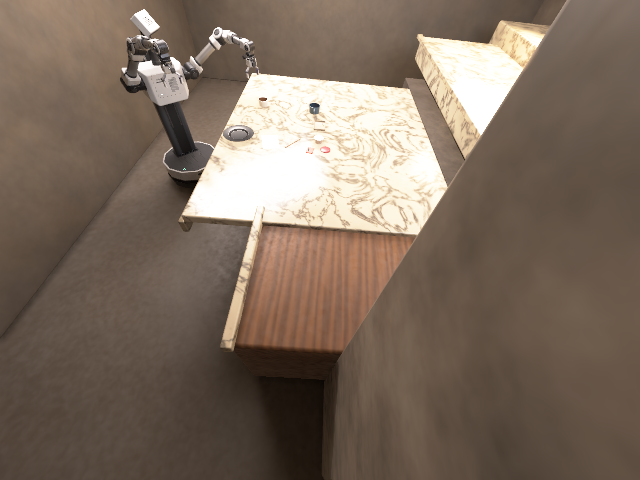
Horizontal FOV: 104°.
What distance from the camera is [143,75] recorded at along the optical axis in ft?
6.376

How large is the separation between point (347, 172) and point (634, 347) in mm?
1795

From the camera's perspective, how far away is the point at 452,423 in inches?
10.85

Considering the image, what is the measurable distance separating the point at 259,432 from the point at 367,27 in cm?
506.8

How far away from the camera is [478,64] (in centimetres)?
270.5

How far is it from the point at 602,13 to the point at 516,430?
0.294 metres

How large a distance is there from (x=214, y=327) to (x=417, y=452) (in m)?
1.888

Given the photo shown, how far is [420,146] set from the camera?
83.36 inches

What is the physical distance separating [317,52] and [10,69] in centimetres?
365.9

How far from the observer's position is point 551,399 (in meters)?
0.170

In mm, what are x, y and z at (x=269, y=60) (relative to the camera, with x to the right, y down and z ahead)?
(-843, -2998, 4183)

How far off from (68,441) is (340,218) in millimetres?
2097

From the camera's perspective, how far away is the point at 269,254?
1402 mm

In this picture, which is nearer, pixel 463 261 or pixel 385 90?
pixel 463 261

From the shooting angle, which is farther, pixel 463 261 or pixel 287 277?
pixel 287 277

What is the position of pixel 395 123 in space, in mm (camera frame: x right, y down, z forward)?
(698, -1077, 2315)

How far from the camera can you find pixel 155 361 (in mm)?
1767

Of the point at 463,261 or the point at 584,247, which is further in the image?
the point at 463,261

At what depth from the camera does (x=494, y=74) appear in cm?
256.2

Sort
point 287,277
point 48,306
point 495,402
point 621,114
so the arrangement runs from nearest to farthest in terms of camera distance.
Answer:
point 621,114 < point 495,402 < point 287,277 < point 48,306

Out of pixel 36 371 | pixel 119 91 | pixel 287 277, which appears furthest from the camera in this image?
pixel 119 91

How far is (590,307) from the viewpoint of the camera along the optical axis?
0.151 meters

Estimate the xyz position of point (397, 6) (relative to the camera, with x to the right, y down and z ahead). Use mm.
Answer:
(1110, -3344, 3587)
